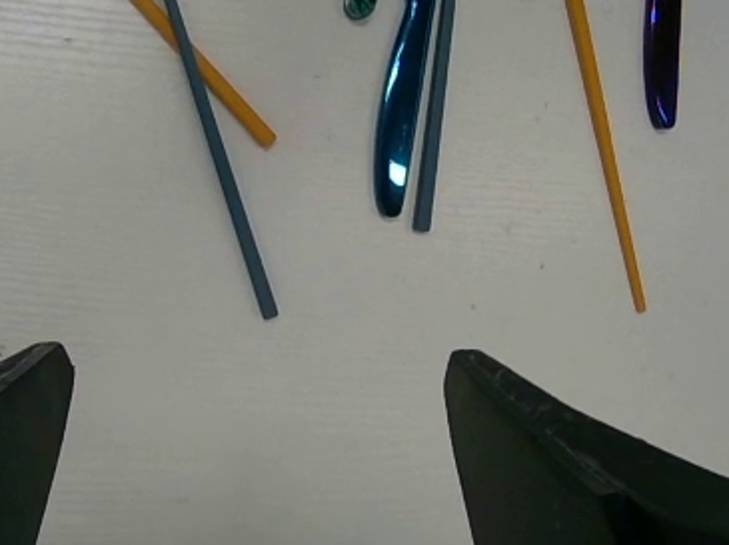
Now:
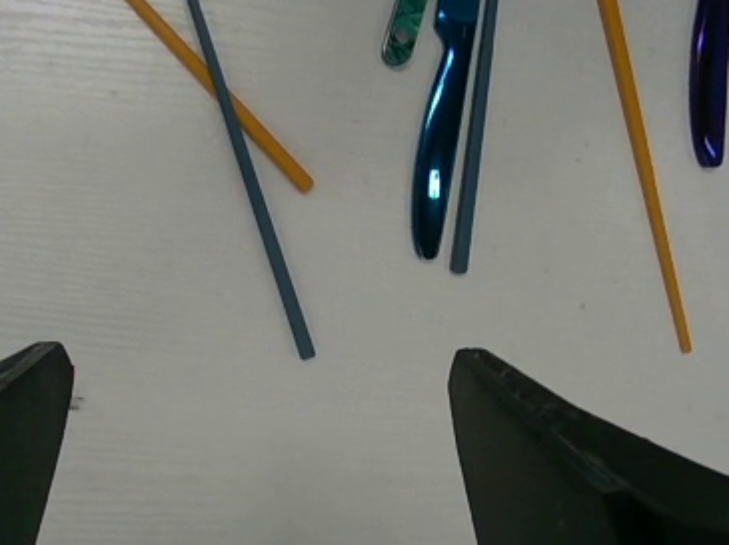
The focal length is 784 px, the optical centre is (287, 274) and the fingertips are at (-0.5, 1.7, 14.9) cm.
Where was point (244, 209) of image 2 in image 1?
[205, 164]
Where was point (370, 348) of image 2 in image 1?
[333, 307]
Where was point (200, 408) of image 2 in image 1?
[159, 371]
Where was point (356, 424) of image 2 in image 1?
[319, 385]
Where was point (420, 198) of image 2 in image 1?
[383, 156]
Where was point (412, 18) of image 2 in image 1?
out of view
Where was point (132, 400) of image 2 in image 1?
[88, 363]
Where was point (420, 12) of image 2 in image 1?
out of view
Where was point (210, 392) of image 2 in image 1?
[170, 354]
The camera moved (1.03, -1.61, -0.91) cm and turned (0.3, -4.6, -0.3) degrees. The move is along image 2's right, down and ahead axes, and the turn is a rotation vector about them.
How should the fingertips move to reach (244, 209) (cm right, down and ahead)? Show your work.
In image 1: (205, 164)
Lens distortion: small
Without the rotation = (205, 164) rotated by (-0.3, 4.6, 0.3) degrees = (269, 168)
Parallax in y = 168 - 209 = -41 px
Pixels from centre = 168 - 274 = -106 px
Depth = (focal length * move down - pixels from centre * move ahead) / parallax = (784 * (-1.61) - (-106) * (-0.91)) / (-41) = (-1262.24 - 96.46) / (-41) = -1358.7 / (-41) = 33.1 cm
Right of the camera = (x - centre x) * depth / focal length = (244 - 287) * 33.1 / 784 = -1.8 cm
Down from the camera = (y - centre y) * depth / focal length = (209 - 274) * 33.1 / 784 = -2.7 cm
From the fingertips = (right, down, depth) - fingertips = (-1.8, -2.7, 33.1) - (-0.5, 1.7, 14.9) = (-1.3, -4.4, 18.2) cm
Between the fingers? no
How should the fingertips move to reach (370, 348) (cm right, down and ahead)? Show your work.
In image 1: (333, 307)
Lens distortion: small
Without the rotation = (333, 307) rotated by (-0.3, 4.6, 0.3) degrees = (396, 312)
Parallax in y = 312 - 348 = -36 px
Pixels from centre = 312 - 274 = 38 px
Depth = (focal length * move down - pixels from centre * move ahead) / parallax = (784 * (-1.61) - 38 * (-0.91)) / (-36) = (-1262.24 - (-34.58)) / (-36) = -1227.66 / (-36) = 34.1 cm
Right of the camera = (x - centre x) * depth / focal length = (370 - 287) * 34.1 / 784 = 3.6 cm
Down from the camera = (y - centre y) * depth / focal length = (348 - 274) * 34.1 / 784 = 3.2 cm
From the fingertips = (right, down, depth) - fingertips = (3.6, 3.2, 34.1) - (-0.5, 1.7, 14.9) = (4.1, 1.5, 19.2) cm
Between the fingers? no
